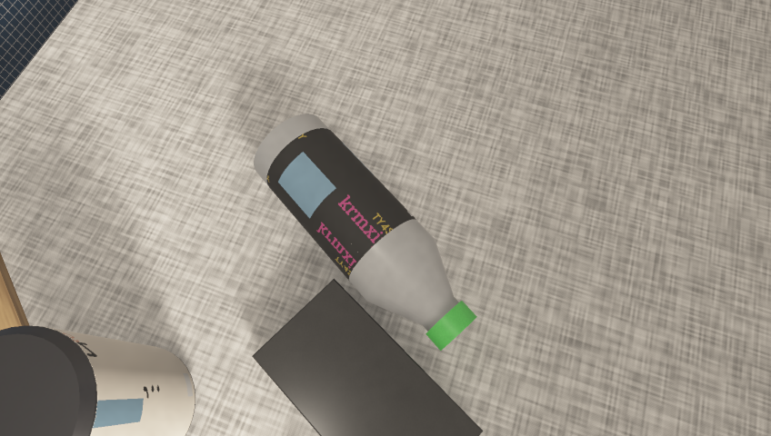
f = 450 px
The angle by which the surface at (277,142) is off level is 18 deg.
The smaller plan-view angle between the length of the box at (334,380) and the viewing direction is 45 deg.
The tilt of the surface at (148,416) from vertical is 0 deg.
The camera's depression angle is 69 deg.
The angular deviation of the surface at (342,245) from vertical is 44 deg.
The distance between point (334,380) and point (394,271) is 7 centimetres.
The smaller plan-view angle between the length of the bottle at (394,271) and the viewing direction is 41 deg.
